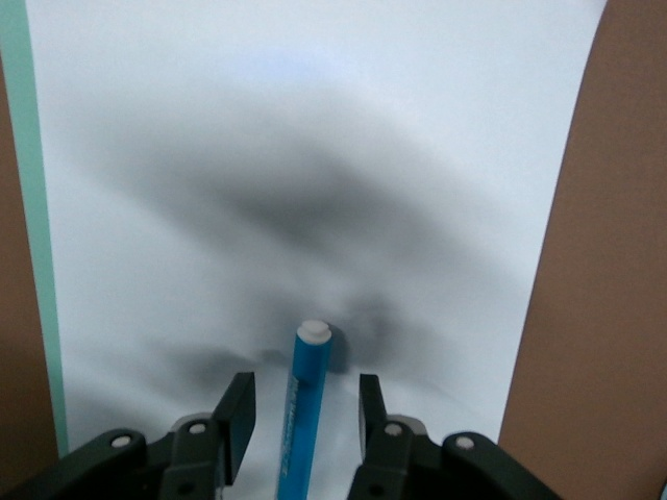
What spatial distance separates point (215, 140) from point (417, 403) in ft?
0.499

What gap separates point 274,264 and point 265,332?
3.3cm

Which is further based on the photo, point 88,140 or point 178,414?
point 178,414

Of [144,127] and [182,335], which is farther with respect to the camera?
[182,335]

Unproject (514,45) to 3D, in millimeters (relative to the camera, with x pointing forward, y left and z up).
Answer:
(154, -69, 79)

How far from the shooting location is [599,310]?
0.611 ft

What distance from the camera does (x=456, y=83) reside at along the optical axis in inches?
6.18

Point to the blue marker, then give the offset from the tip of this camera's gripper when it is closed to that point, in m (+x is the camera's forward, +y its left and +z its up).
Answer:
(299,402), offset (0.019, 0.006, -0.009)

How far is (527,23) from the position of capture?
0.498 ft

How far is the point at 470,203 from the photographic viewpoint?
6.70 inches

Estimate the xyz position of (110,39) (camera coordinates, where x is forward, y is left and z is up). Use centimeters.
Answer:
(15.0, 8.5, 8.0)

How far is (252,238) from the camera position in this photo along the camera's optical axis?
0.172 m

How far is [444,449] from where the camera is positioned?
0.108 metres

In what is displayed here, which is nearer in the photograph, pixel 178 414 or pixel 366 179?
pixel 366 179

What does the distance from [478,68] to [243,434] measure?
6.42 inches

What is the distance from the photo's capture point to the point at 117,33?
15.0 centimetres

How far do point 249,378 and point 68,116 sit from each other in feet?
0.412

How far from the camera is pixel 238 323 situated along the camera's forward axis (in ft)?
0.599
